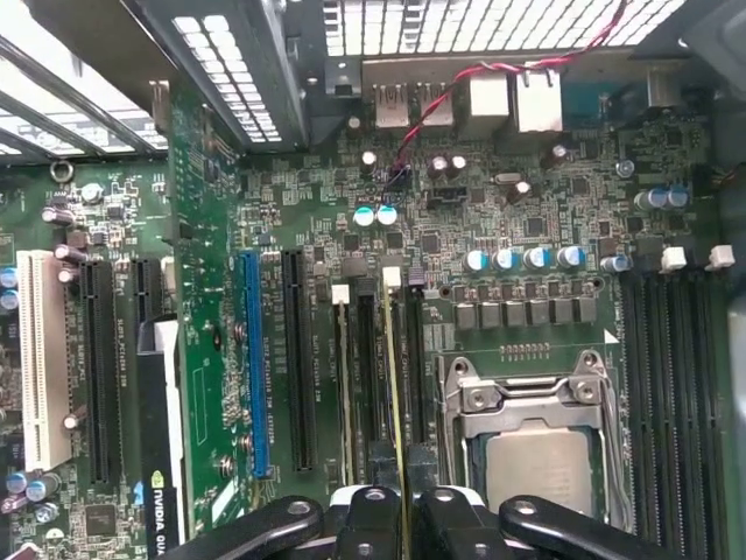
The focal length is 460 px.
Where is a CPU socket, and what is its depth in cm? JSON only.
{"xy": [536, 455], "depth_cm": 19.0}
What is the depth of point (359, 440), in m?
0.192
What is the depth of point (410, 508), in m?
0.121
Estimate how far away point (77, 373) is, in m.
0.191
